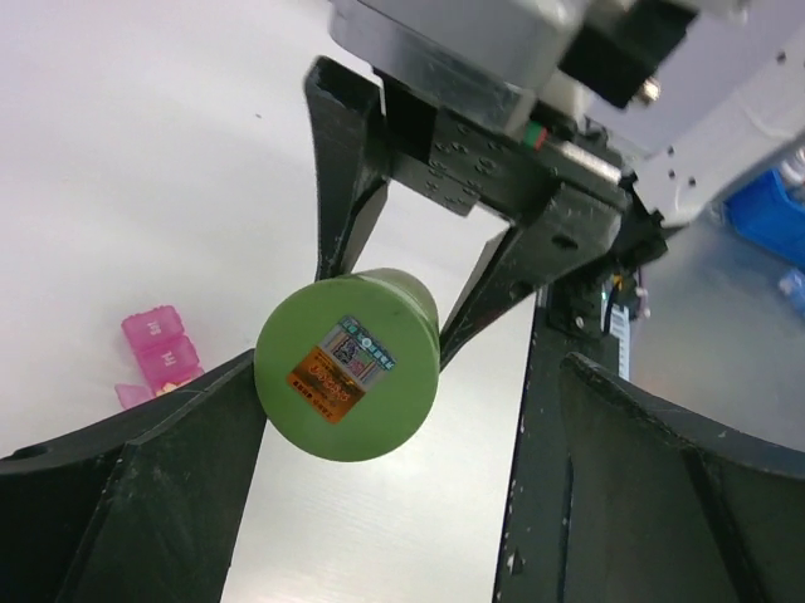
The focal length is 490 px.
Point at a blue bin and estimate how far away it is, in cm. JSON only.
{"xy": [761, 212], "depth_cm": 75.1}
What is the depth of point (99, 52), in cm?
49.7
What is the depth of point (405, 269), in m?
0.52
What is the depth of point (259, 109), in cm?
54.2
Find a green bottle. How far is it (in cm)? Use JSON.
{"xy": [347, 351], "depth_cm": 12.7}
